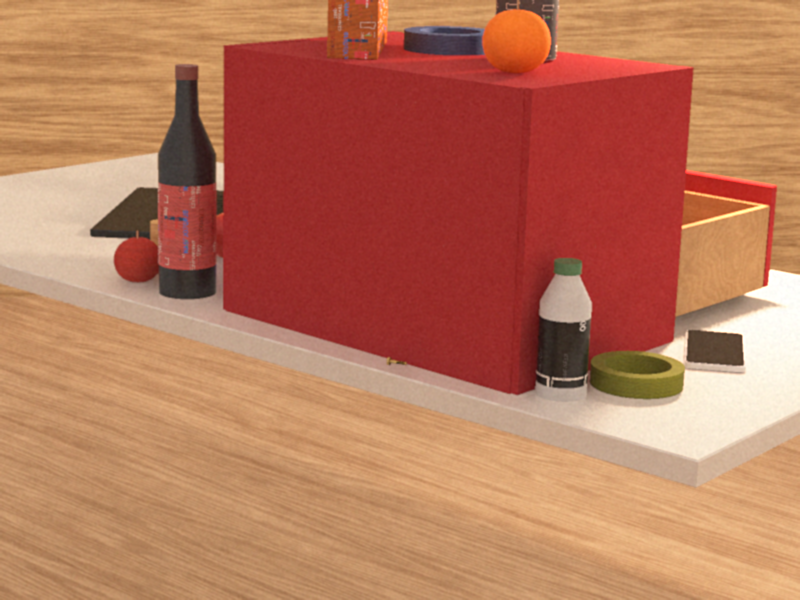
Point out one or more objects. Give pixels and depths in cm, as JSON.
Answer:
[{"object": "bottle", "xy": [187, 198], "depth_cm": 213.8}]

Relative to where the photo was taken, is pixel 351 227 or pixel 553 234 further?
pixel 351 227

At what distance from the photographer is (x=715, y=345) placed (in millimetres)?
2005

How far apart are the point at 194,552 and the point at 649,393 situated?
1.350 metres

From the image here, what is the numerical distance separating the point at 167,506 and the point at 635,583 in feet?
2.957

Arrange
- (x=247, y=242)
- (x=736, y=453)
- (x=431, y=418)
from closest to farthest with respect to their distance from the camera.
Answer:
(x=736, y=453) → (x=247, y=242) → (x=431, y=418)

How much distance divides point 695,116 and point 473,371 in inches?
122.07

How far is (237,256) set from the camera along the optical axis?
2090 millimetres

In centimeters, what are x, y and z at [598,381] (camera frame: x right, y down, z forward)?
(22.1, 9.1, 184.6)

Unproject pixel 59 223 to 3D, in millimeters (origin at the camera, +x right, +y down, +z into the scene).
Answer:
(-531, -119, 2591)

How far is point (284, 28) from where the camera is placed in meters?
4.532

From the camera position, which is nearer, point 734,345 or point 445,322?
point 445,322

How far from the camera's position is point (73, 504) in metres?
3.158

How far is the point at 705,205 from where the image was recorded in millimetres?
2274

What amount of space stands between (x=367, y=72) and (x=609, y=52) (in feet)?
9.586

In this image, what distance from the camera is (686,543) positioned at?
3060mm

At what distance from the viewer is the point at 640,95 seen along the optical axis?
1.887 meters

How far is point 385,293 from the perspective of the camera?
192.6 cm
